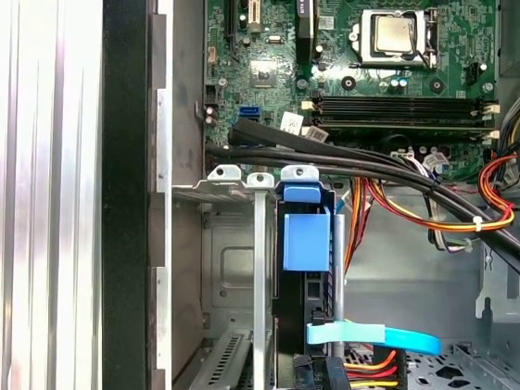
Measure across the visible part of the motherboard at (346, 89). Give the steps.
True size ~ 24.6 cm
Edge pixels: (206, 89), (495, 89)
Size in pixels = 495 - 206 = 289 px
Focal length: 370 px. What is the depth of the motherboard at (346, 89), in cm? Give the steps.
Depth = focal length * true size / size in pixels = 370 * 24.6 / 289 = 31.5 cm
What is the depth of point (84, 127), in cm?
32.6
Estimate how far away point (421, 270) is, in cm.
33.1
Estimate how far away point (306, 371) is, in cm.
17.2
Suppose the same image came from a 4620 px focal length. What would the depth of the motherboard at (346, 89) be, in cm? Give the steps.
Depth = focal length * true size / size in pixels = 4620 * 24.6 / 289 = 393.3 cm
